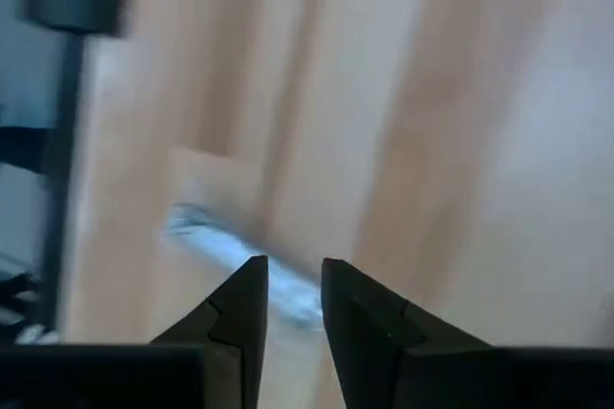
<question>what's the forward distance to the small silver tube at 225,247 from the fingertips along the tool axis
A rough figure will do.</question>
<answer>approximately 54 mm</answer>
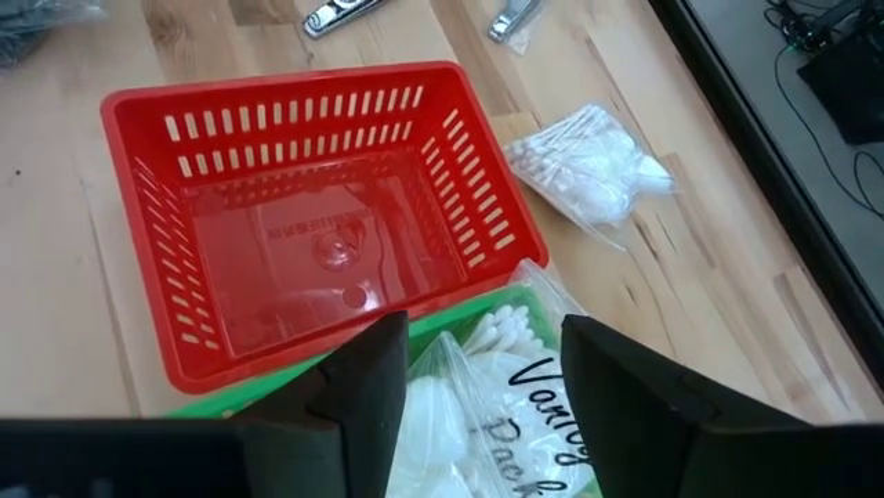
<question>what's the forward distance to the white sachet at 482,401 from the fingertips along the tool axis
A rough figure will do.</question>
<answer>approximately 42 mm</answer>
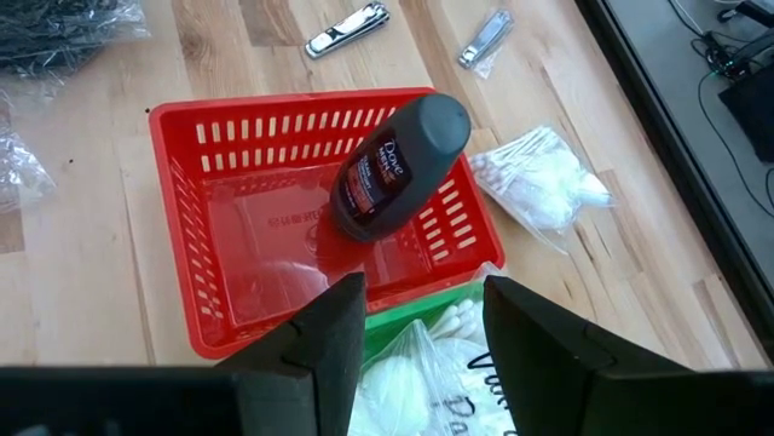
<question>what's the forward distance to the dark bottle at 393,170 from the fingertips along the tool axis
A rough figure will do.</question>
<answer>approximately 71 mm</answer>
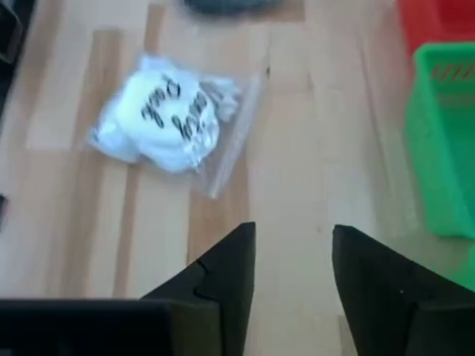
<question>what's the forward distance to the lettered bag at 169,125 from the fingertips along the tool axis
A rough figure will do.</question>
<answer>approximately 107 mm</answer>
